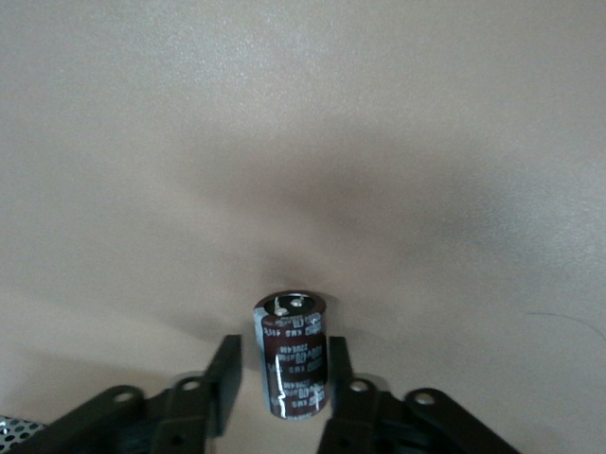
Measured from the camera, the capacitor at <291, 354> is 0.14 metres away.
Seen from the camera, pixel <280, 129> lies at a depth of 0.15 metres.
The straight-line distance between pixel <371, 109> and the capacitor at <291, 354> is 0.10 metres.
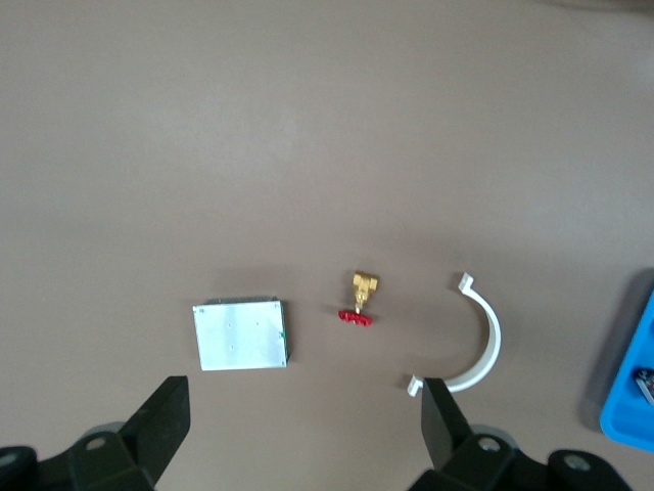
Measured from the camera, the grey metal box at <241, 333> is 0.58 metres away.
Seen from the camera, the red handle at <355, 318> lies at a depth of 0.56 metres.
The straight-line distance between pixel <262, 309> and the white curved clip at <495, 343> is 0.34 metres.
